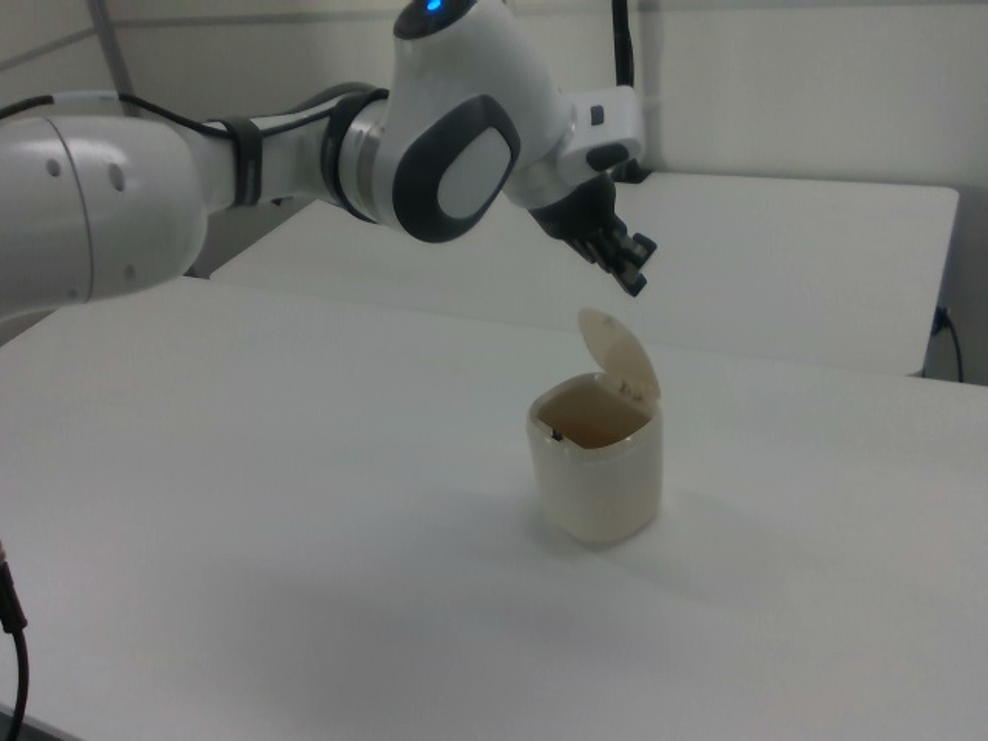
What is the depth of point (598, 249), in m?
0.842
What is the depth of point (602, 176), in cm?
79.3
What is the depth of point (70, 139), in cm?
51.8
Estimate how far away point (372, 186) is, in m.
0.678
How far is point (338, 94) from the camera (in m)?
0.744
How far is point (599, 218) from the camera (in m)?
0.801
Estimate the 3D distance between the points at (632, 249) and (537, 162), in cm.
13.4
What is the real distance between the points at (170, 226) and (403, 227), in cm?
18.5
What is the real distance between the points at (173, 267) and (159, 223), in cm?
3.5
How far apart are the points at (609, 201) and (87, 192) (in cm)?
43.4
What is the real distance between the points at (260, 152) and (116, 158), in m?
0.180
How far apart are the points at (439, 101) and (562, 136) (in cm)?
11.7
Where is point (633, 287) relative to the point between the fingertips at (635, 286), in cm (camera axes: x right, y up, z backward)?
-0.4, -0.3, 1.7
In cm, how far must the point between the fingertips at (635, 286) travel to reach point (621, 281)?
2.8
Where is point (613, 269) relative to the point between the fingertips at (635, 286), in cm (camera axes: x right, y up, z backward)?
-2.7, 1.2, 4.6
